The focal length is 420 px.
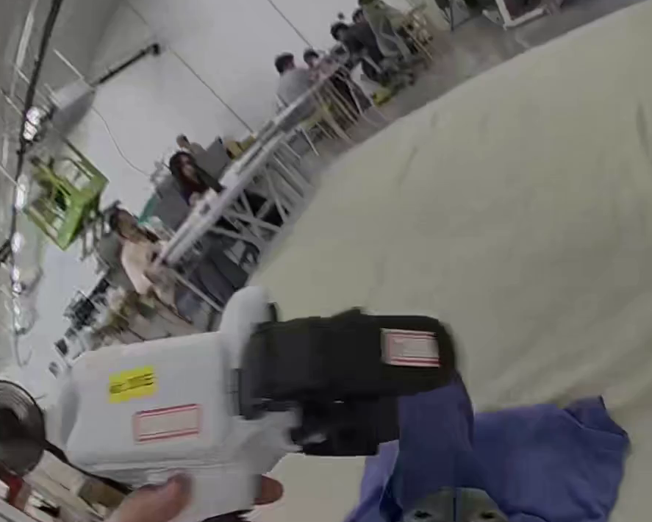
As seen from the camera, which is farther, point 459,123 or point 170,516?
point 459,123

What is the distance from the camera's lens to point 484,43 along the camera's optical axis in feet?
12.738

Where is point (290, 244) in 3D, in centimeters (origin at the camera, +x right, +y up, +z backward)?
(-11.8, 5.5, -139.4)

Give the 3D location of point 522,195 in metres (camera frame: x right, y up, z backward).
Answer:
(0.310, 0.113, -0.616)

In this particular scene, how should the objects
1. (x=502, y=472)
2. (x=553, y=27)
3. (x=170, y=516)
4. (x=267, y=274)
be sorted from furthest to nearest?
(x=553, y=27)
(x=267, y=274)
(x=502, y=472)
(x=170, y=516)

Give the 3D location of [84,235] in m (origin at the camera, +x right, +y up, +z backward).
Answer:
(-4.634, 0.576, -7.294)

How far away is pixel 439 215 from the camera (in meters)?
0.777

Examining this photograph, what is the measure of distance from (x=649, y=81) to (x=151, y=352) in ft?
2.793

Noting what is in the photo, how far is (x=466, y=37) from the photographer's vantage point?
185.06 inches

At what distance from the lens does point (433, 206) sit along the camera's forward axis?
81.8 centimetres

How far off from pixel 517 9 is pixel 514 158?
3998 millimetres

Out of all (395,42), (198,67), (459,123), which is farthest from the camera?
(198,67)

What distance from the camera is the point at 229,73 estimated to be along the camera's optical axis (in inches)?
326.67

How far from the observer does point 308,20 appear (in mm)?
6936

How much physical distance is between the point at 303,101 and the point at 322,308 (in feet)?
7.553

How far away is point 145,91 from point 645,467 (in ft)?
36.482

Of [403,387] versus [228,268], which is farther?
[228,268]

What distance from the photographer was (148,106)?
964.7cm

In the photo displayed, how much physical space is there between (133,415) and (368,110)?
17.687 ft

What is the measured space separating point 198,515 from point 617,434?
1.055ft

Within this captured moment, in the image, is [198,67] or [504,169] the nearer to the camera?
[504,169]

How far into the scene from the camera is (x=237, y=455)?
0.198 metres

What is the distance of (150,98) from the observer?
9.444 meters
